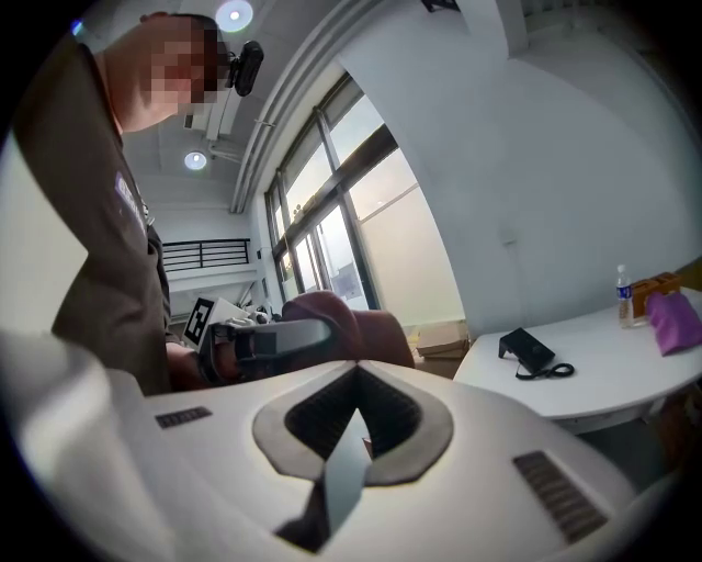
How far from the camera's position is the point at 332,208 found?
2058 mm

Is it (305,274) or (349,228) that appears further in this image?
(305,274)

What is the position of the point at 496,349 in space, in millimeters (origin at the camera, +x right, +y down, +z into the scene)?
(642, 311, 574)

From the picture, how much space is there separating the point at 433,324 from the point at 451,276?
0.459m

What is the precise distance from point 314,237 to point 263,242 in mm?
1890

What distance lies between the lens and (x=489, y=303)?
2.572ft

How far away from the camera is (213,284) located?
11.211 feet

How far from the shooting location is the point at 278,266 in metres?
3.562

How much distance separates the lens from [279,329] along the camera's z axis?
145 millimetres

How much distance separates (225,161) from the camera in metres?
2.941

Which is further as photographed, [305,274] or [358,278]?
[305,274]

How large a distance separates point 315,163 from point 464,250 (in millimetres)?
2635

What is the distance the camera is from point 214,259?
3526 mm

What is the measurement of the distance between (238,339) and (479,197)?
1.160 m

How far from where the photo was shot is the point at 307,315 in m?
0.159

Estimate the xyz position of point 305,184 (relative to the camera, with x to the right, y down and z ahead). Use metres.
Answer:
(-0.839, -1.667, 2.595)

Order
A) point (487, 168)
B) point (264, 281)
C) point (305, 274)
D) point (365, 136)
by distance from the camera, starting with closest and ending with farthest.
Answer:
point (487, 168), point (365, 136), point (305, 274), point (264, 281)

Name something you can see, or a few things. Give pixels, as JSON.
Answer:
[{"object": "phone", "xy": [529, 352]}]
